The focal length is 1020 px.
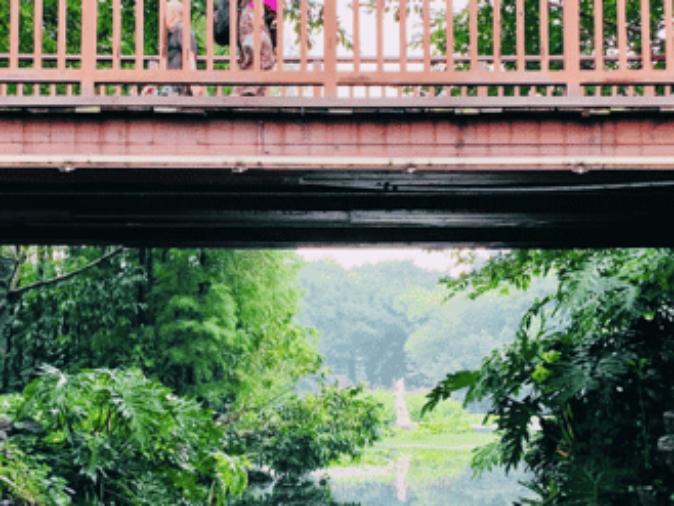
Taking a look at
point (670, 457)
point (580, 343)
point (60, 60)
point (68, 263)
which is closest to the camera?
point (60, 60)

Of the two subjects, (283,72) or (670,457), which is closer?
(283,72)

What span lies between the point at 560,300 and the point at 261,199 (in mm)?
3817

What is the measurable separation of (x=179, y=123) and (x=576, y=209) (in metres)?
2.79

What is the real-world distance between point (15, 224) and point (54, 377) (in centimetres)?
205

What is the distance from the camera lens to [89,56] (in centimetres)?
538

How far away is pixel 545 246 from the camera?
849cm

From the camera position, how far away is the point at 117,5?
5250 millimetres

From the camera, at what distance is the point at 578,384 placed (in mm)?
8362

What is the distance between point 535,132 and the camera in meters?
5.82

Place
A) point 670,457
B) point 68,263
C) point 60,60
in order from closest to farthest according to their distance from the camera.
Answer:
1. point 60,60
2. point 670,457
3. point 68,263

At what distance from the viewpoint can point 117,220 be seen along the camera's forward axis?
23.4ft

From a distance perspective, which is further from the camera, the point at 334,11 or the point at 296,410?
the point at 296,410

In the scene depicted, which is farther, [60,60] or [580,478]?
[580,478]

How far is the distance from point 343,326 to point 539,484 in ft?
180

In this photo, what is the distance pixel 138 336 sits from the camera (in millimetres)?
13951

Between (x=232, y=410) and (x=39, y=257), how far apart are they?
384 cm

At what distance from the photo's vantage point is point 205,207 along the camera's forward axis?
683 centimetres

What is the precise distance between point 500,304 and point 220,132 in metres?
55.5

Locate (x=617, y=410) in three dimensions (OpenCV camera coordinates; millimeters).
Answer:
(2199, 1263, 8603)

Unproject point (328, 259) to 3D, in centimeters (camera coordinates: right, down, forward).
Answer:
(-58, 36, 5948)

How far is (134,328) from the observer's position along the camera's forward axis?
14088 millimetres

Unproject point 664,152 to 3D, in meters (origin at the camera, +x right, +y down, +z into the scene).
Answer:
(1.74, -0.54, 5.89)
